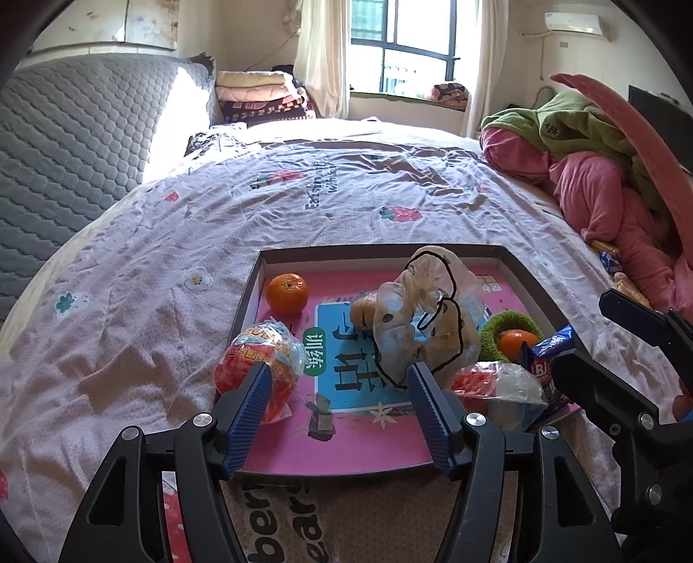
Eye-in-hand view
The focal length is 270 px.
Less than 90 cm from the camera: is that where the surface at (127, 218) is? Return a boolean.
True
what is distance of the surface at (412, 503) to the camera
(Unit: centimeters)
Roughly 12.5 cm.
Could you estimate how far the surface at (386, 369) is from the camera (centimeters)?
Roughly 19.0 cm.
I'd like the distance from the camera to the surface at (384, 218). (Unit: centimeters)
Roughly 40.6 cm.
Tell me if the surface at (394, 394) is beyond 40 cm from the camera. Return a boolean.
False
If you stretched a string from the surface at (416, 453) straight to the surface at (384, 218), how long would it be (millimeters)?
Roughly 343 mm.
